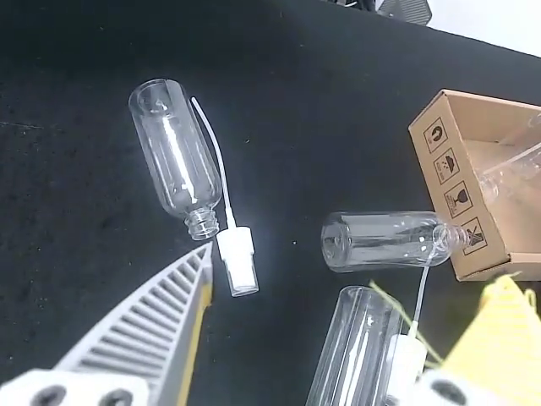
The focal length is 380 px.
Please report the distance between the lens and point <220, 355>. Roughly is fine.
Approximately 250 mm.
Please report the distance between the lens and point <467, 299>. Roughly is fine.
Approximately 296 mm.
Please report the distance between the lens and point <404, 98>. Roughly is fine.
Approximately 434 mm.
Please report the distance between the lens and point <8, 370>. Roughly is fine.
Approximately 226 mm.
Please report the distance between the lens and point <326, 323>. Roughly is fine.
Approximately 270 mm.
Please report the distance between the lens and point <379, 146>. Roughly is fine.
Approximately 383 mm.
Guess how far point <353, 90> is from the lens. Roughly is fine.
It's 426 mm away.
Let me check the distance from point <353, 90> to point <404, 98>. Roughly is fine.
60 mm or so.
